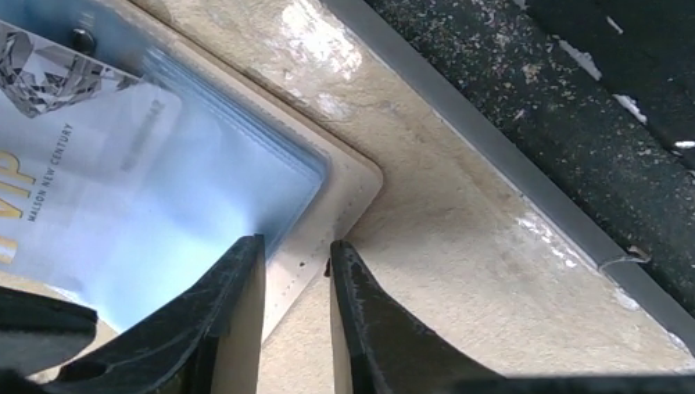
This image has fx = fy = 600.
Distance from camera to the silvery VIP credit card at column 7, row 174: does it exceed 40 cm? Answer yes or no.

no

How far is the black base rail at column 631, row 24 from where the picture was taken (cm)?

10.4 cm

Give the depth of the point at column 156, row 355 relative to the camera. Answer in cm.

7.8 cm

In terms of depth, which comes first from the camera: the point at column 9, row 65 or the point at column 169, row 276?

the point at column 9, row 65

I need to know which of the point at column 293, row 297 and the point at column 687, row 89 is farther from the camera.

the point at column 293, row 297

